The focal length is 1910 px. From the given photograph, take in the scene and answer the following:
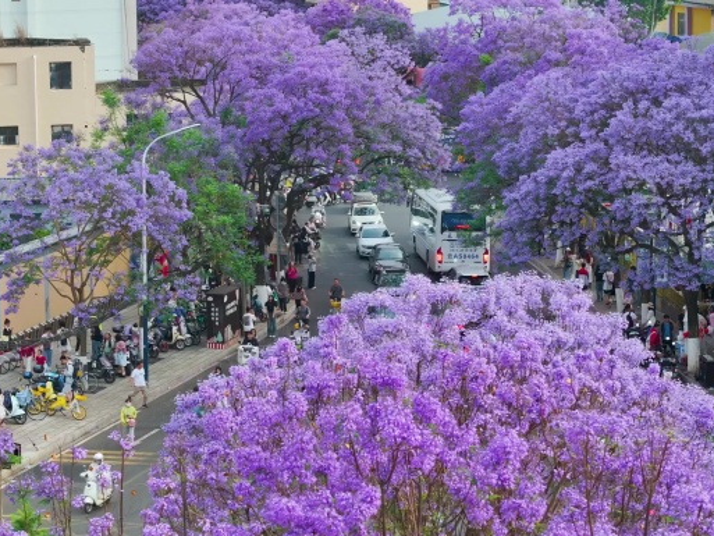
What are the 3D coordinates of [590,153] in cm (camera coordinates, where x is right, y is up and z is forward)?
(619, 302, 5063)

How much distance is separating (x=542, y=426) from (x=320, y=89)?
35962 millimetres

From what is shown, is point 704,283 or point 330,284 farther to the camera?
point 330,284

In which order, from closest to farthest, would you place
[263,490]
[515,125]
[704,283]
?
[263,490]
[704,283]
[515,125]

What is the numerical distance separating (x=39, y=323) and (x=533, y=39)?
1006 inches

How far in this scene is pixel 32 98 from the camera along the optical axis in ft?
236

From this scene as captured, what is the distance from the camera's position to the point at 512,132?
2346 inches

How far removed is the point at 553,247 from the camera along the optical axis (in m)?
53.0

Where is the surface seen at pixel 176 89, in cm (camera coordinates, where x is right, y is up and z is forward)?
(-674, 663, 7142)

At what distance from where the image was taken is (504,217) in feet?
180

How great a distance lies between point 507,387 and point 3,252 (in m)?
27.7

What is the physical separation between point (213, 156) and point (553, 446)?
34174 millimetres

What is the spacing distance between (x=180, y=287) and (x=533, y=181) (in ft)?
32.9

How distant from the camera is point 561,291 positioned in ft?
109

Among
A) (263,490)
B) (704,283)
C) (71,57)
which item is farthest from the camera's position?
(71,57)

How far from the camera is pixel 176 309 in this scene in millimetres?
56179

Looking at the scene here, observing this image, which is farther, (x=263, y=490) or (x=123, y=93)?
(x=123, y=93)

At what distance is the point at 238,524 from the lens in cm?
2534

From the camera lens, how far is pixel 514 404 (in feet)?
87.9

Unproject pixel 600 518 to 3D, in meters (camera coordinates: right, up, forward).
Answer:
(3.09, -3.17, 24.22)

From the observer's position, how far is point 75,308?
165 ft

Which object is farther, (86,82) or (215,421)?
(86,82)

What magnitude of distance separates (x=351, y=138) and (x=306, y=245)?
8880mm
